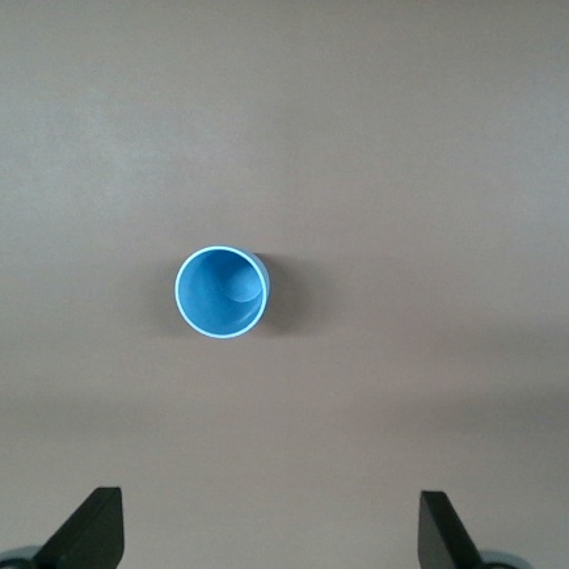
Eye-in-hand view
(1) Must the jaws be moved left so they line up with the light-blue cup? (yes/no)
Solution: Yes
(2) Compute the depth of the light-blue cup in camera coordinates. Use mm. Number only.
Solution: 531
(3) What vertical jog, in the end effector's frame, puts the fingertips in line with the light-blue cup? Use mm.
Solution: 50 up
